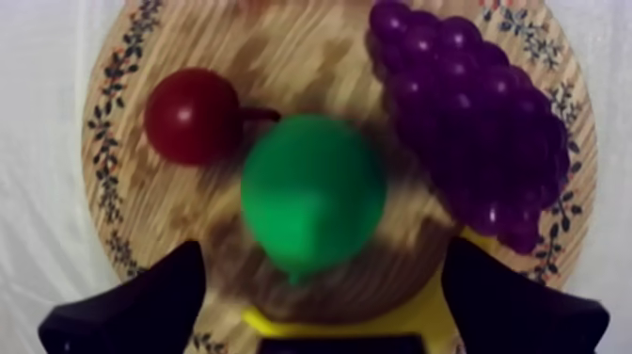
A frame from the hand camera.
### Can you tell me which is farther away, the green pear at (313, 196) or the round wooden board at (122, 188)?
round wooden board

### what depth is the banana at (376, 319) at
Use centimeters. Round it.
21

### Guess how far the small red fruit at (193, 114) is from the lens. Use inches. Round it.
6

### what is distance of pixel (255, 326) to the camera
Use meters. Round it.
0.22

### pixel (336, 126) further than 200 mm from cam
nope

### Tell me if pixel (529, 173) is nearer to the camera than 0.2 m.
yep

